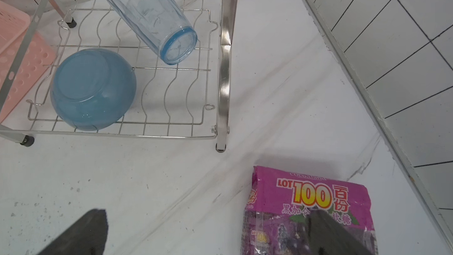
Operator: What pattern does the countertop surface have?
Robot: grey marble-like veins
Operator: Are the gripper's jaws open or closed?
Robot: open
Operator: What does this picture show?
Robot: A robot gripper's view of a white marbled counter with a purple packet on it, next to a metal wire rack holding a blue bowl, a clear blue cup-like container and a pink item.
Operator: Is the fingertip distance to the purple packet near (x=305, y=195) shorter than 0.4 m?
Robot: yes
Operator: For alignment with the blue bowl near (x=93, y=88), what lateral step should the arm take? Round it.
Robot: 0.15 m left
